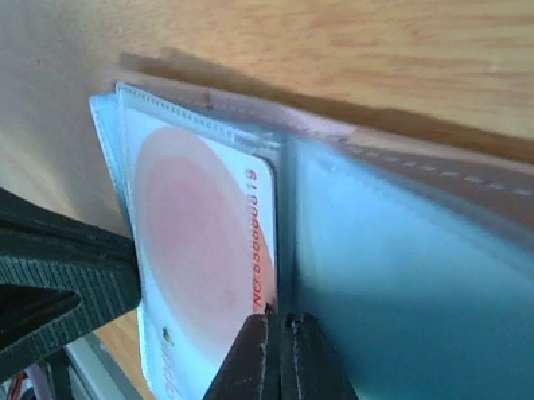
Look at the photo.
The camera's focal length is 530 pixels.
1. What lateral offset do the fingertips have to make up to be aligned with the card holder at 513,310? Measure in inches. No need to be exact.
It comes to 1 in right.
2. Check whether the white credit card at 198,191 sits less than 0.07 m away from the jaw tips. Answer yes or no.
Yes.
